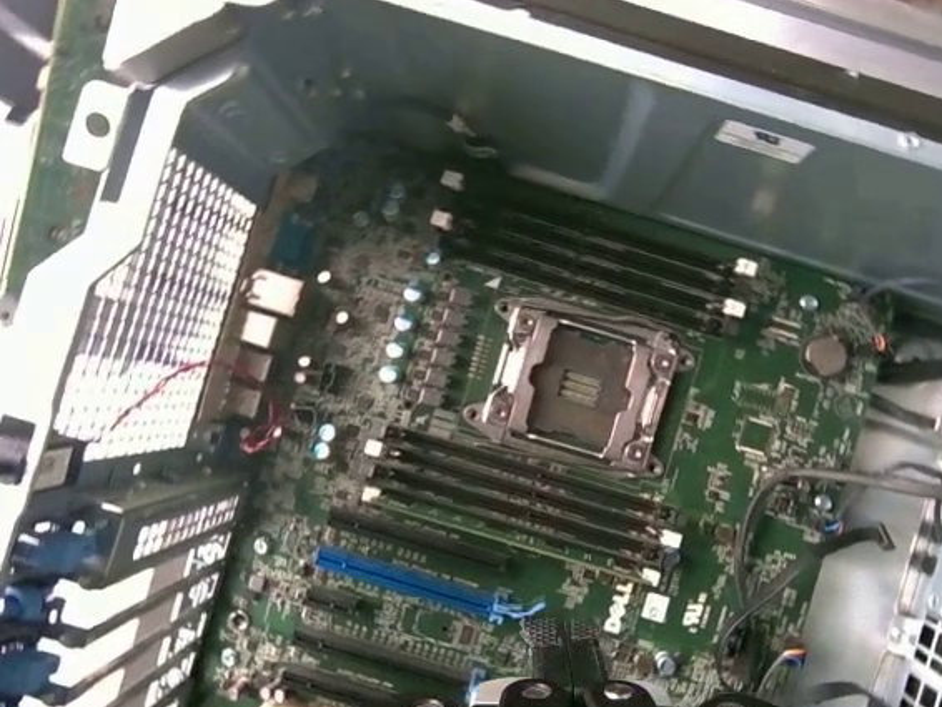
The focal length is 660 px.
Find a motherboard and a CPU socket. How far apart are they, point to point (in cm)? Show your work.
Motherboard: pixel (545, 390), depth ≈ 32.8 cm
CPU socket: pixel (583, 378), depth ≈ 32.9 cm
Offset across the image ≈ 2.0 cm
Depth offset = 32.9 - 32.8 = 0.1 cm
Distance = √(offset across the image² + depth offset²) = √(2.0² + 0.1²) = 2.0 cm
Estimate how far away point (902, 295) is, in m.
0.326
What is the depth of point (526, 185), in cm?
33.1
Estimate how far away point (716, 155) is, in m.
0.242
